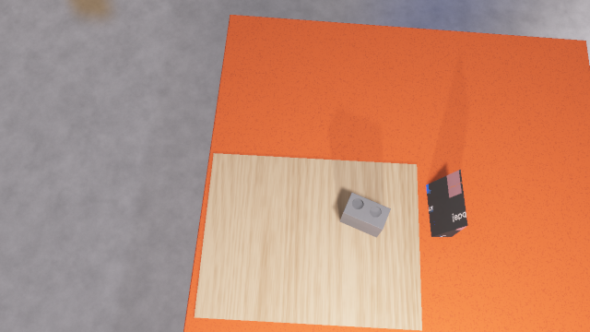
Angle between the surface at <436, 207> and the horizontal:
67 deg
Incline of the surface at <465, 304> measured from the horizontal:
0 deg
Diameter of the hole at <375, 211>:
0.7 inches
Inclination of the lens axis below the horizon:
70 deg
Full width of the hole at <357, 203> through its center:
0.7 inches
